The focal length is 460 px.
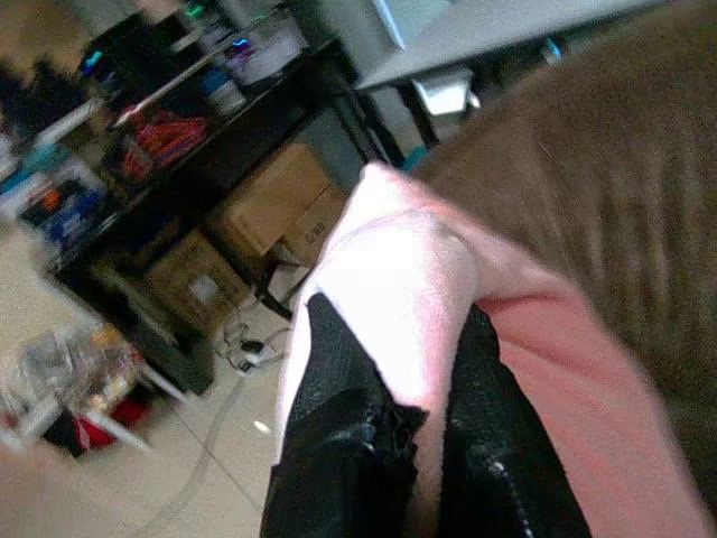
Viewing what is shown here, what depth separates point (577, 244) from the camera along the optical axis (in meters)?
0.48

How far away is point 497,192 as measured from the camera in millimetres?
505

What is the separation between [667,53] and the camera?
0.41 meters

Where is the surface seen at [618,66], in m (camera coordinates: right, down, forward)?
(0.245, -0.190, 0.433)

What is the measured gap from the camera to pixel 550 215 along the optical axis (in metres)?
0.49

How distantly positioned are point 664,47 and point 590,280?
0.23m

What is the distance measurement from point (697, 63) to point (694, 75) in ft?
0.03

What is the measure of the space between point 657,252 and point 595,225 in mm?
60

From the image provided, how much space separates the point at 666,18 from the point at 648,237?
0.20 meters

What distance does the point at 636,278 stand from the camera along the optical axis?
0.46 m

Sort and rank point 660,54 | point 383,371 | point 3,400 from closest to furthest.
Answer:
1. point 383,371
2. point 660,54
3. point 3,400

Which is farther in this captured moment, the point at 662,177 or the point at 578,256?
the point at 578,256

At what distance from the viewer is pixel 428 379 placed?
6.0cm

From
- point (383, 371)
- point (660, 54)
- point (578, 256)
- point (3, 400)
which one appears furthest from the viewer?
point (3, 400)

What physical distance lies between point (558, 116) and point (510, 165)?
0.07m

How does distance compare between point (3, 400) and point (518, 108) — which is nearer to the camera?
point (518, 108)

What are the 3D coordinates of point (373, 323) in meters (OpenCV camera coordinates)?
(0.002, 0.008, 0.065)

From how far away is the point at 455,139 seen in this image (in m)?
0.56

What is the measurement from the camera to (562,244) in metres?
0.49

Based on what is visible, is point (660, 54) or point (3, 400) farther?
point (3, 400)

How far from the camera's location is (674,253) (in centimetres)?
42.3

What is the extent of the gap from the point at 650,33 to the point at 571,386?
45.1 cm

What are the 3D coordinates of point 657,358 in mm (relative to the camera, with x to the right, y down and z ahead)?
(316, 98, 487)
